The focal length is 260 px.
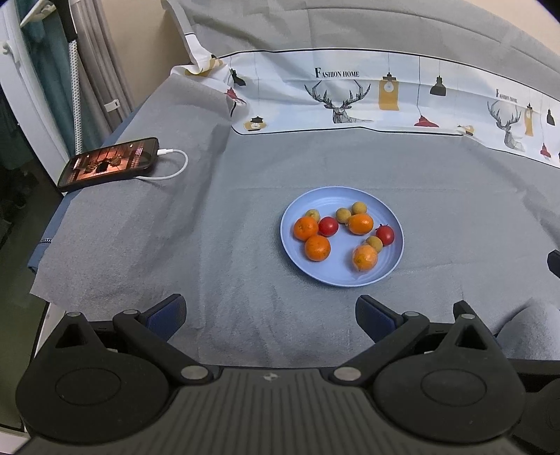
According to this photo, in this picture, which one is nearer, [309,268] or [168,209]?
[168,209]

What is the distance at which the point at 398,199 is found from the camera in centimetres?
45.1

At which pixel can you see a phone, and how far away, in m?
[108, 164], 0.300 m

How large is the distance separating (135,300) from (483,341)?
0.960 ft

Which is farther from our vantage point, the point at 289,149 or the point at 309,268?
the point at 289,149

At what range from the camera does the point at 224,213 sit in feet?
1.475

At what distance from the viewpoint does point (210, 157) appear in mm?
462

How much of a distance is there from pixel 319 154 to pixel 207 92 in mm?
273

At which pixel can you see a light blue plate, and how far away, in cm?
(337, 271), 36.5 cm

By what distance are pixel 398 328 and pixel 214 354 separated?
288mm

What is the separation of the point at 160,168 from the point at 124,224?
9.9cm

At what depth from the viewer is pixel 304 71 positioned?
59.1cm

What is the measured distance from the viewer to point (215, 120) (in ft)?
1.545

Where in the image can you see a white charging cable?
[187,160]

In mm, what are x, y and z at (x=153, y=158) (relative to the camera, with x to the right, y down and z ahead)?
(-158, -102, 309)

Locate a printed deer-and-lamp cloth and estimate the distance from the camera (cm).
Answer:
(350,94), 63.0 cm

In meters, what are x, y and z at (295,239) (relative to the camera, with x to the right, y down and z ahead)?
(0.035, 0.006, 0.400)

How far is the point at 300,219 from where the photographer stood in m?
0.392

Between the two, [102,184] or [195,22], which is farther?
[195,22]

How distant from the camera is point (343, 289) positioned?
1.152 ft

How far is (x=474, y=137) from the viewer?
53.4cm
